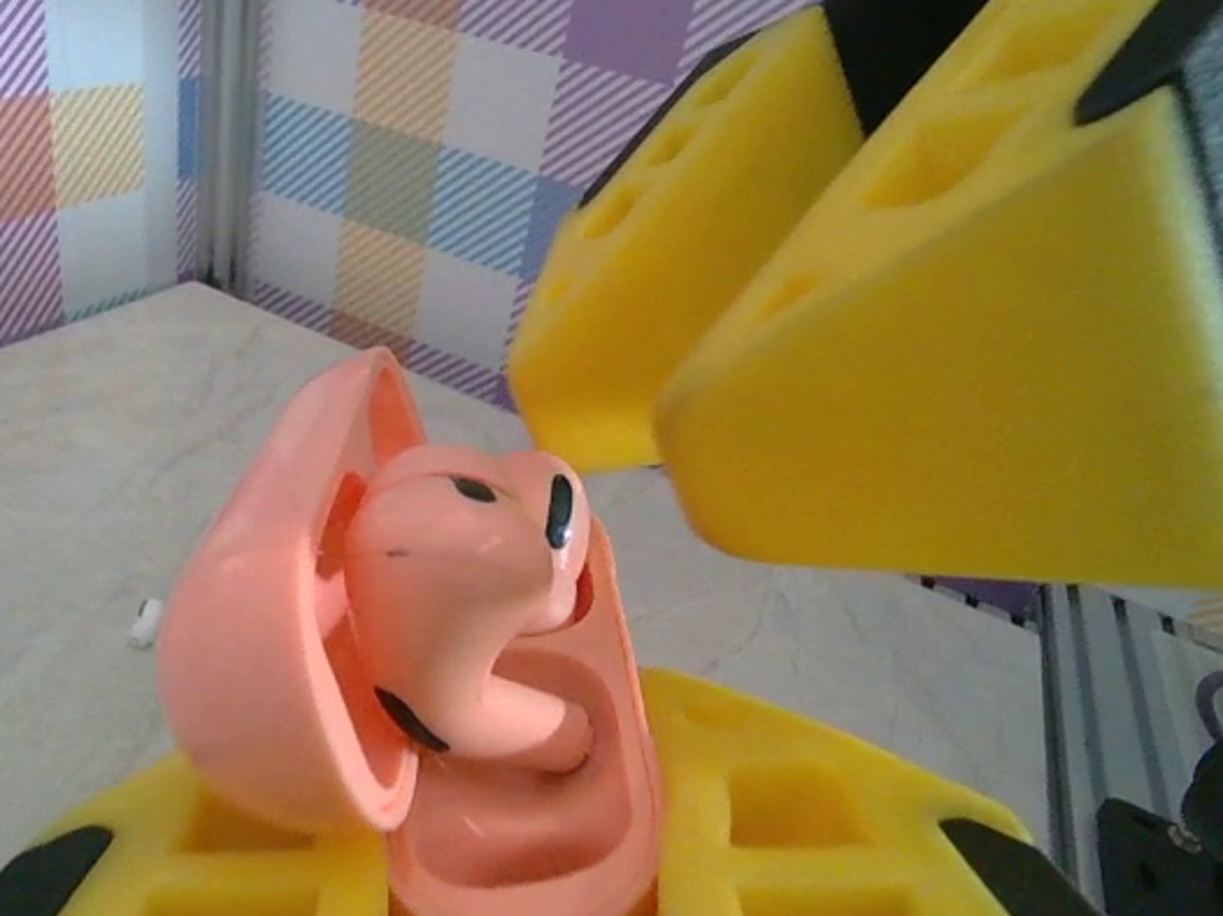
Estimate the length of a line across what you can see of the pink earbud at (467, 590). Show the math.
Actual size ≈ 2.4 cm
Opposite edges: (467, 449), (467, 756)
Size in the image = 756 - 449 = 307 px
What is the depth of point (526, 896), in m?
0.064
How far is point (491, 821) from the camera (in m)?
0.071
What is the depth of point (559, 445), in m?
0.099
